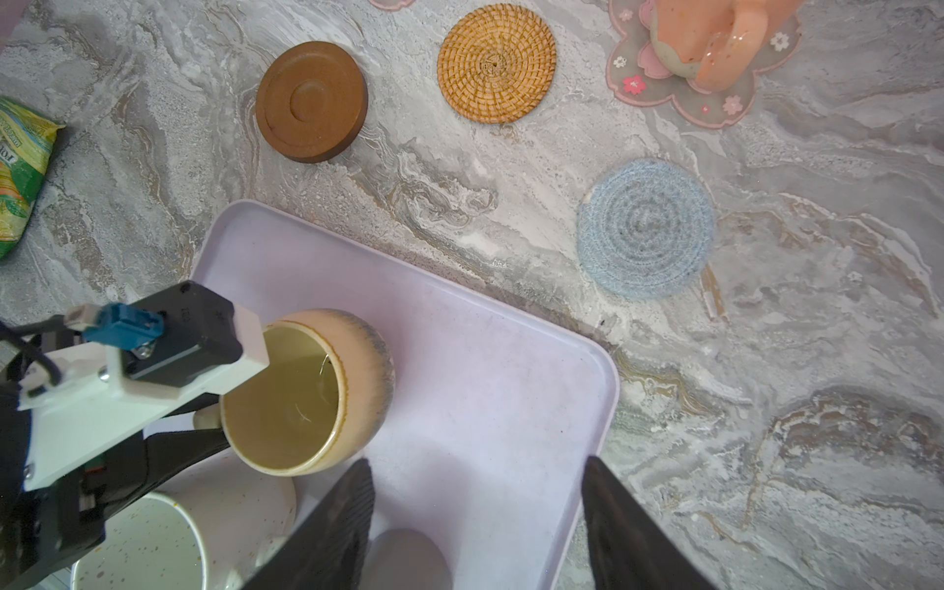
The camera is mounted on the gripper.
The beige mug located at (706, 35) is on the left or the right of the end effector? Easy: right.
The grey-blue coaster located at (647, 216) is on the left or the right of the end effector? Easy: right.
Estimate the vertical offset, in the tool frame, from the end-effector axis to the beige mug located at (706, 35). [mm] For the arm to point straight at the beige mug located at (706, 35), its up/down shift in the gripper frame is 132 millimetres up.
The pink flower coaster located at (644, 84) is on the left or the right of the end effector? Easy: right.
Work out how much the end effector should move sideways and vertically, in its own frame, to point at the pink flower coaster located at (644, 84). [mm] Shift 145 millimetres to the right and 107 millimetres up.
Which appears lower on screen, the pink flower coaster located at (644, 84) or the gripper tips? The gripper tips are lower in the picture.
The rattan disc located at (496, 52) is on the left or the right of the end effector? Easy: right.
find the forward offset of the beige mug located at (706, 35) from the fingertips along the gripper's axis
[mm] Around 218 millimetres to go.
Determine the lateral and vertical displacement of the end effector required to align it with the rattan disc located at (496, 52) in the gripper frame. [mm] To center the rattan disc located at (496, 52) on the tool axis, the gripper moves 19 millimetres to the right and 133 millimetres up.
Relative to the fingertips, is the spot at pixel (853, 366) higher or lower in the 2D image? The spot at pixel (853, 366) is higher in the 2D image.
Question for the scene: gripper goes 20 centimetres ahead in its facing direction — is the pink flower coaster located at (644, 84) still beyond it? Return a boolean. True
